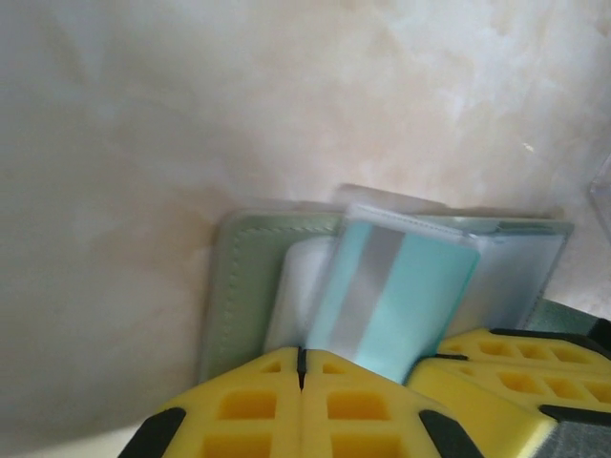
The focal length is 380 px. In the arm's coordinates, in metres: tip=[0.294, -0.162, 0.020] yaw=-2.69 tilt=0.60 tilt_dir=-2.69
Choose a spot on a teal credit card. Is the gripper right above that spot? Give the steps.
Teal credit card: pixel (396, 297)
Spot straight below the gripper: (284, 349)
Offset right in the picture: about 0.033 m
Offset up in the picture: about 0.010 m
Picture right, in the arm's axes = (cos(yaw), sin(yaw)) = (cos(-2.69), sin(-2.69)) = (-0.900, -0.436)
Picture up, in the arm's axes = (-sin(yaw), cos(yaw)) = (0.436, -0.900)
Move = offset right * picture right + offset up * picture up = 0.033 * (-0.900, -0.436) + 0.010 * (0.436, -0.900) = (-0.025, -0.023) m
Goal = tip + move = (0.294, -0.162) + (-0.025, -0.023) = (0.269, -0.185) m
Length of the move = sqrt((-0.025)^2 + (-0.023)^2) = 0.034 m
Lined up (within 0.02 m)? 0.034 >= 0.02, so no
